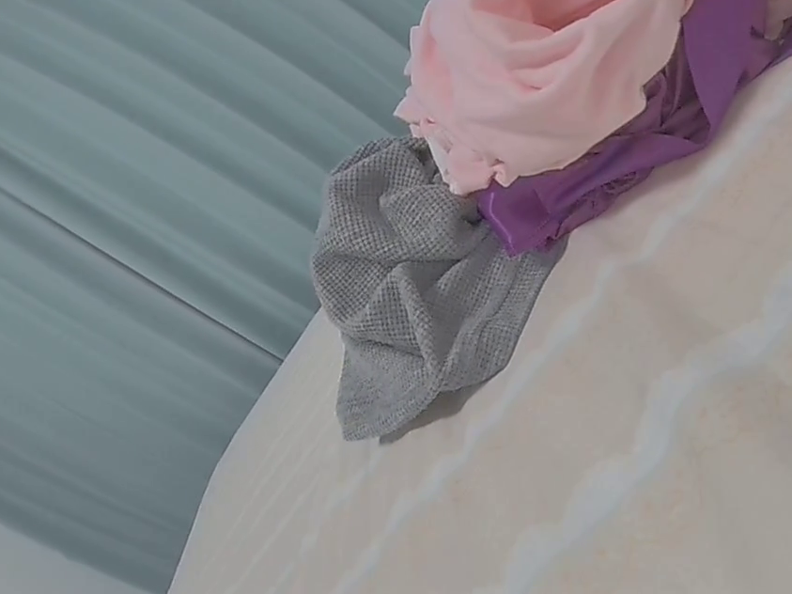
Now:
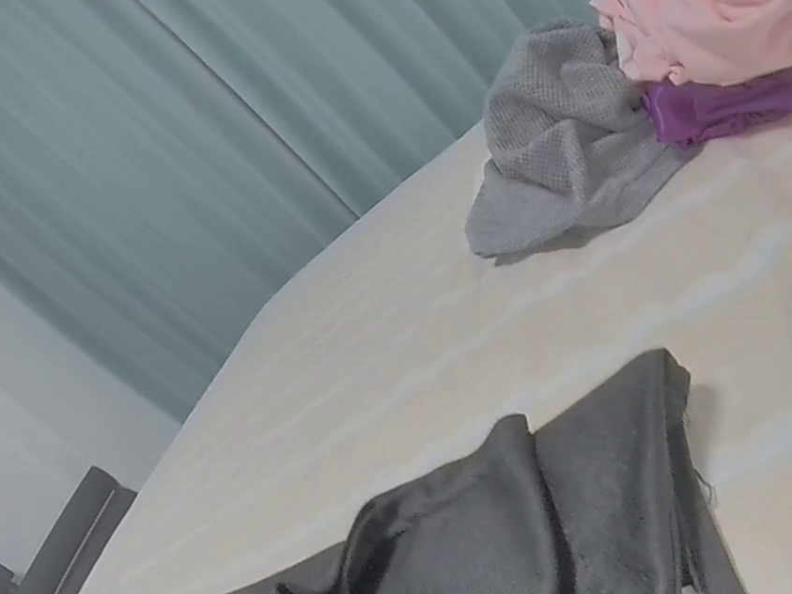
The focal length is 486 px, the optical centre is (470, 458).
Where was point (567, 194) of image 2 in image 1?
[420, 357]
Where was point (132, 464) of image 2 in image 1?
out of view
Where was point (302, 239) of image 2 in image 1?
[236, 395]
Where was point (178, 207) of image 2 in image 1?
[108, 393]
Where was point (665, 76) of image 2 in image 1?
[491, 180]
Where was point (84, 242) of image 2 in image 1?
[28, 446]
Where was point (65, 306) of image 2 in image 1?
[26, 511]
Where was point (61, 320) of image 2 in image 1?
[26, 525]
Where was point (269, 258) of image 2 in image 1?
[209, 422]
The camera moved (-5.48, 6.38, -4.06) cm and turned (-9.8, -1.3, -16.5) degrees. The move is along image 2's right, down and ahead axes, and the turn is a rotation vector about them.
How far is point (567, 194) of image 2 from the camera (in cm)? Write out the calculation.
Same point in image 1: (420, 357)
Lens distortion: too large to triangulate
Depth ≈ 26.7 cm
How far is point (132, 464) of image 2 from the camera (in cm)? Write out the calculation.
Same point in image 1: out of view, so can't triangulate
Depth ≈ 215.1 cm
